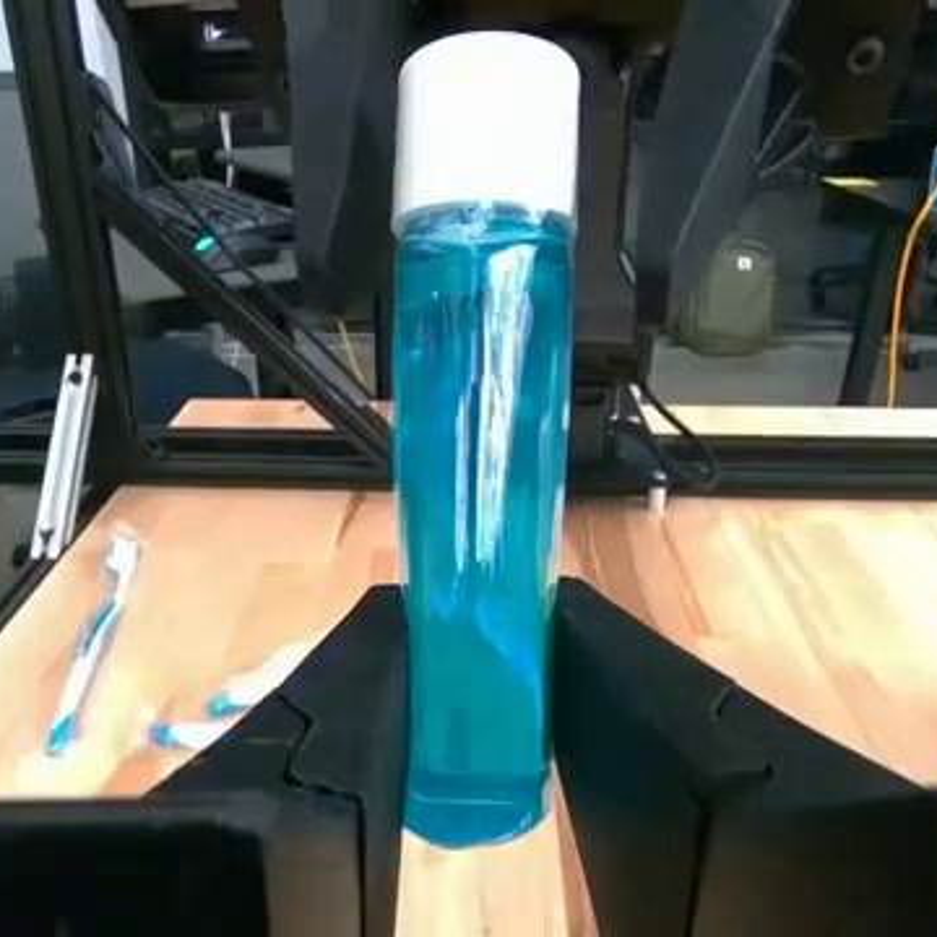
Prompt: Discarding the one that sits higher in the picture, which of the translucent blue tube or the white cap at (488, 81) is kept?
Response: The translucent blue tube.

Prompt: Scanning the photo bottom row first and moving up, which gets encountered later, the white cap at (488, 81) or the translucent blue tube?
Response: The white cap.

